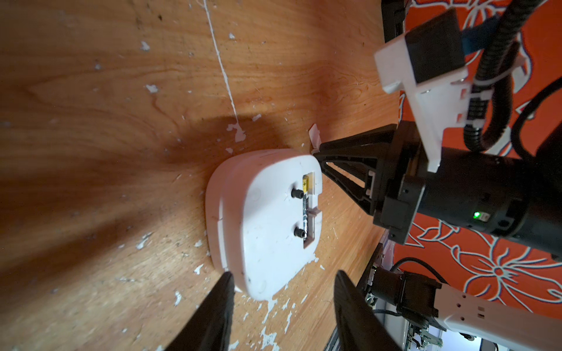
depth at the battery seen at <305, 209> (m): 0.155
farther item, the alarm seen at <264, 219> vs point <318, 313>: point <318, 313>
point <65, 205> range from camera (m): 0.081
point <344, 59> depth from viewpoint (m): 0.258
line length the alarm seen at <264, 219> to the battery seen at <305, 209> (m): 0.046
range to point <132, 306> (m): 0.104
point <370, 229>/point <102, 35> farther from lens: point <370, 229>
